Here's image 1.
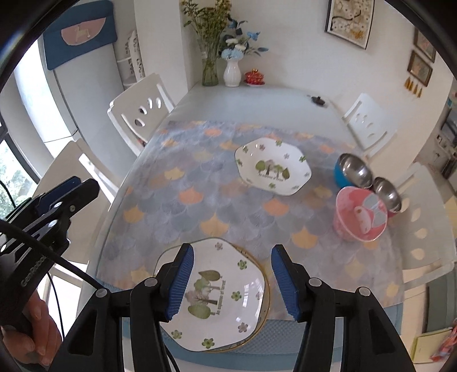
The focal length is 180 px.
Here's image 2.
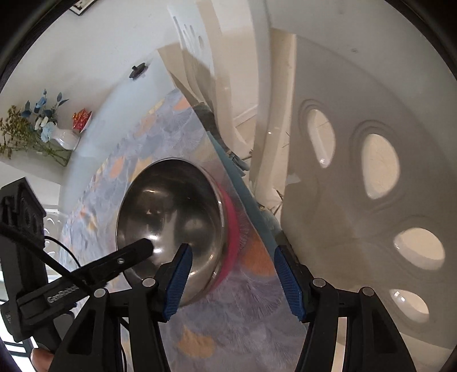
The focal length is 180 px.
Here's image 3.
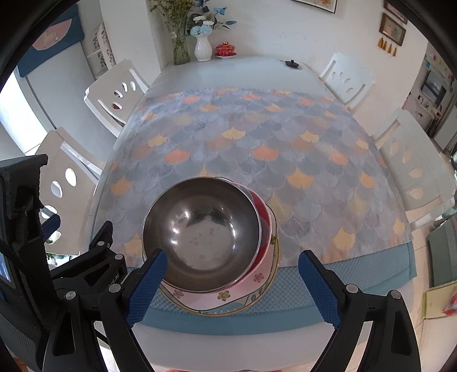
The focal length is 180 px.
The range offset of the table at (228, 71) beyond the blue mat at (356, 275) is 0.37 m.
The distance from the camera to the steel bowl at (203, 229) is 0.20 m.
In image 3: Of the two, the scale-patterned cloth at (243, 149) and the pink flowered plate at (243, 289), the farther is the scale-patterned cloth.
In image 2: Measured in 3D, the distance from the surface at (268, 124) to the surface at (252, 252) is 0.15 m.
